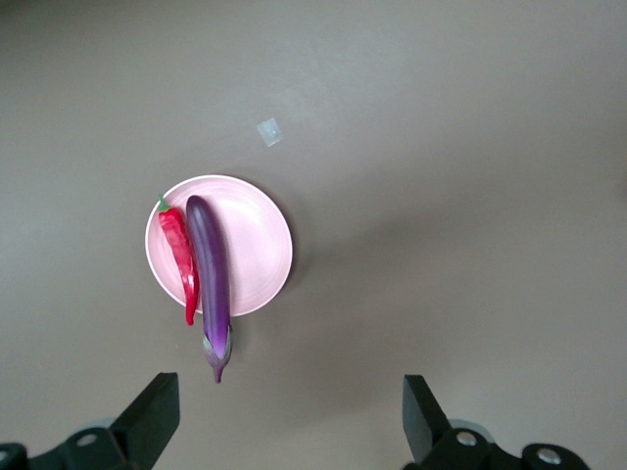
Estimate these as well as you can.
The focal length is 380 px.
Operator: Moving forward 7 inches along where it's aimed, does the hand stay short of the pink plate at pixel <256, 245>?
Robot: Yes.
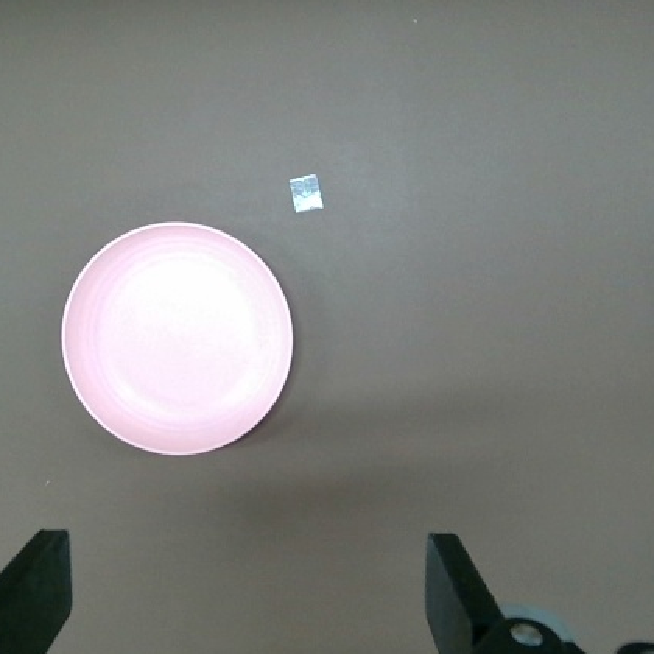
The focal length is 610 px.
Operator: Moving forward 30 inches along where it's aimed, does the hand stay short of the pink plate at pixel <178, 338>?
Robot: No.
